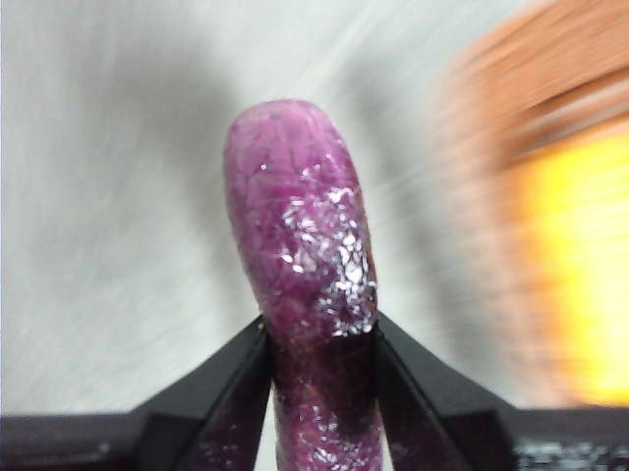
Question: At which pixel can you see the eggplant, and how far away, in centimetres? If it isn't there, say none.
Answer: [306, 246], 10.1 centimeters

